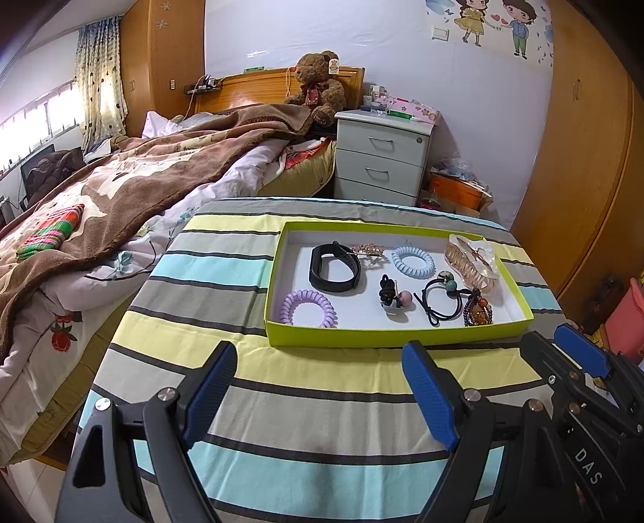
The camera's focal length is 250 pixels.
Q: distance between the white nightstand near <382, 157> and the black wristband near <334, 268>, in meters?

The distance is about 0.843 m.

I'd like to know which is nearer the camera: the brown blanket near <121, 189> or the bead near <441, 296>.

The closer one is the bead.

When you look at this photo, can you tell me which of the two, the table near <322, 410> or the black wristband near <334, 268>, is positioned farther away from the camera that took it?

the black wristband

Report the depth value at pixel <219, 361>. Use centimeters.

Around 9.4 cm.

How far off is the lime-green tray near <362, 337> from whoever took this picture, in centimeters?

19.2 cm, roughly.

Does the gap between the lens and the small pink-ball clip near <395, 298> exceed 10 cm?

yes

